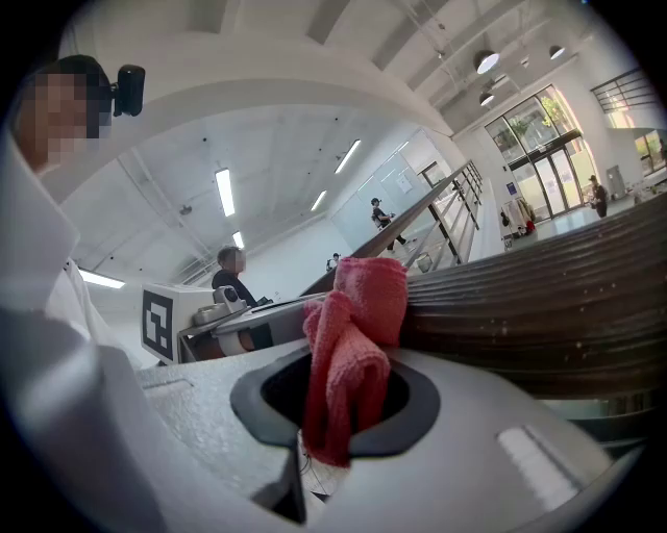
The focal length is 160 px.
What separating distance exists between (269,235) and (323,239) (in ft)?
6.492

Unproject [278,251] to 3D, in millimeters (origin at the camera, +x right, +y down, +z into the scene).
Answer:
(-2075, -326, 5170)

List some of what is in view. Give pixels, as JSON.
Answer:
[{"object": "handrail", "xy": [542, 312]}, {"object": "cloth", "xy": [349, 344]}]

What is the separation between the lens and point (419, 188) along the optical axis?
3.847 meters

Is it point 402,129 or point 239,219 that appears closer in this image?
point 402,129

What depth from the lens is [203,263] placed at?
3925mm

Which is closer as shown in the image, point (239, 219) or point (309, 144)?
point (309, 144)

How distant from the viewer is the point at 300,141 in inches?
123.45

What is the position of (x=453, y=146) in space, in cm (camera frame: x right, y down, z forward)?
(397.2, -399.2, 401.9)

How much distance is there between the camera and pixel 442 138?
3.412 meters

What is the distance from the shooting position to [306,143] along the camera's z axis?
10.943ft

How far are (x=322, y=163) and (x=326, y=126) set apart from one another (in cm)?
142.9

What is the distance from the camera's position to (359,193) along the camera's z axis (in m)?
5.233

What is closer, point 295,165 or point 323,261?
point 295,165

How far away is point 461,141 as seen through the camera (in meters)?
4.156

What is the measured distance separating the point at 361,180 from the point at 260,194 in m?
3.266

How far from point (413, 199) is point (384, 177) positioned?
1123 mm

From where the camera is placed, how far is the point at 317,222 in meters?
5.996
